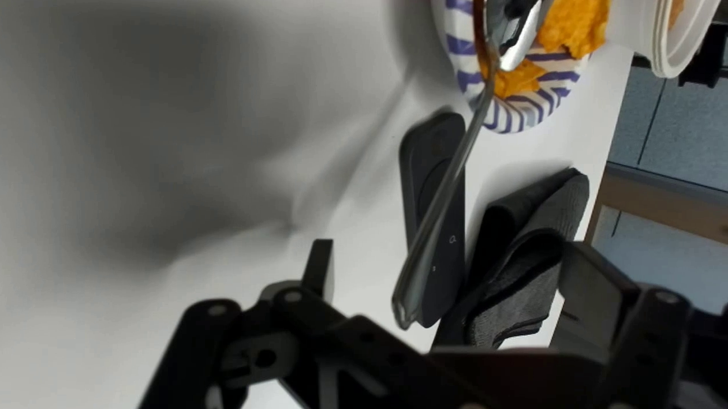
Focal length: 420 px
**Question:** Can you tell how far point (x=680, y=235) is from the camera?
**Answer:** Approx. 81.5 inches

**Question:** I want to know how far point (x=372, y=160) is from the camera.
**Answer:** Approx. 7.8 inches

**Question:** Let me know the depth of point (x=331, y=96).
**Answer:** Approx. 6.6 inches

